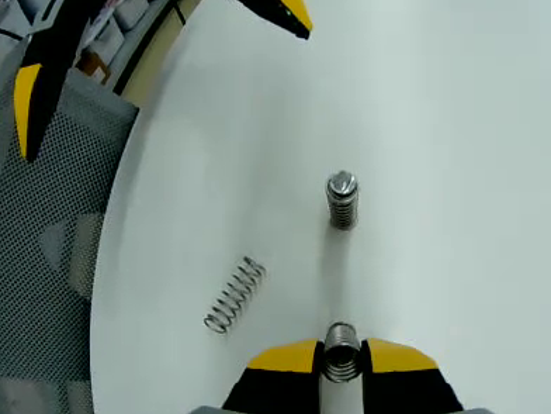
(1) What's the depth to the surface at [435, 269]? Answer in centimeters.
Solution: 16.4 cm
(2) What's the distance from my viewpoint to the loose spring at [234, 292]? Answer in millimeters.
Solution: 189 mm
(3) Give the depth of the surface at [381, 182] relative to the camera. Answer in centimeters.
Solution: 19.0 cm
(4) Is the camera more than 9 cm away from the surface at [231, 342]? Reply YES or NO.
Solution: YES
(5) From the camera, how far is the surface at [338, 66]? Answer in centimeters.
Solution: 23.1 cm
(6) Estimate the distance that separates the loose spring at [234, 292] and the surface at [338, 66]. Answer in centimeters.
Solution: 19.7 cm
